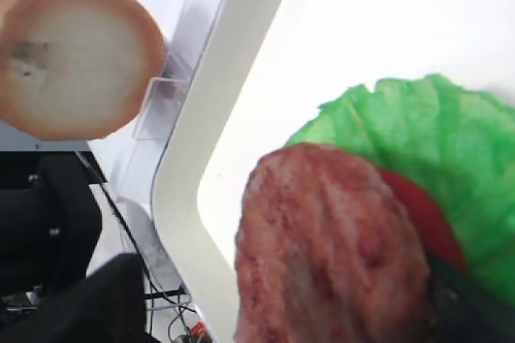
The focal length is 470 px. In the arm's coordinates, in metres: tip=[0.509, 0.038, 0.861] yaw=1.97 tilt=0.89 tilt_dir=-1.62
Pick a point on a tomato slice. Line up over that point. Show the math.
Tomato slice: at (438, 238)
Going straight down, the gripper lands at: (282, 280)
Error right in the picture ≈ 0.024 m
Error up in the picture ≈ 0.011 m
Picture right, in the arm's axes = (cos(yaw), sin(yaw)) = (cos(1.97), sin(1.97)) = (-0.389, 0.921)
Picture up, in the arm's axes = (-sin(yaw), cos(yaw)) = (-0.921, -0.389)
Move = error right × picture right + error up × picture up = 0.024 × (-0.389, 0.921) + 0.011 × (-0.921, -0.389) = (-0.019, 0.018) m
New position = tip + move = (0.509, 0.038) + (-0.019, 0.018) = (0.490, 0.056) m
Length of the move = √((-0.019)² + 0.018²) = 0.026 m
Already lined up (within 0.02 m)? 0.026 ≥ 0.02, so no
